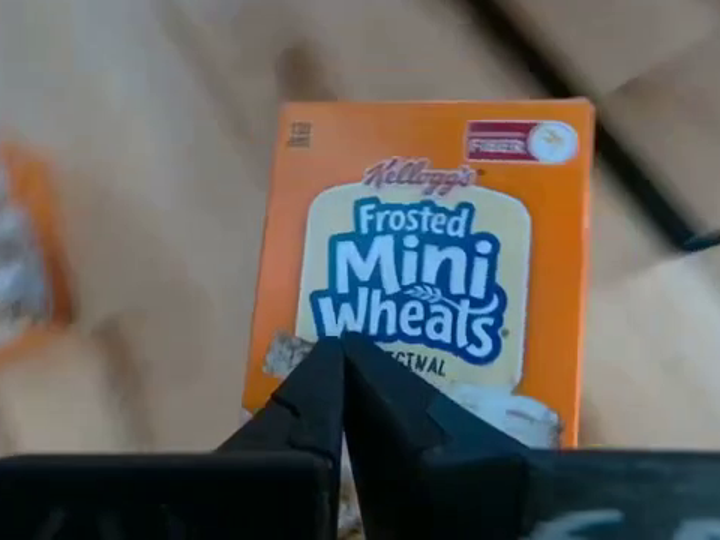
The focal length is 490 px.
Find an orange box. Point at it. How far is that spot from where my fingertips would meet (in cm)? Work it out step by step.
Where the fingertips would meet: at (346, 352), depth ~ 10.9 cm
Orange box: at (425, 255), depth ~ 10.5 cm
Ahead = object depth - fingertip depth = 10.5 - 10.9 = -0.4 cm
Right of the fingertips ~ 1.7 cm
Down from the fingertips ~ -2.2 cm
Distance = sqrt(ahead**2 + right**2 + down**2) = sqrt((-0.4)**2 + 1.7**2 + (-2.2)**2) = 2.8 cm
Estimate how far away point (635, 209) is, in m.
0.14
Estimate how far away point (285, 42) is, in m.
0.17
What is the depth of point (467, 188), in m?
0.10
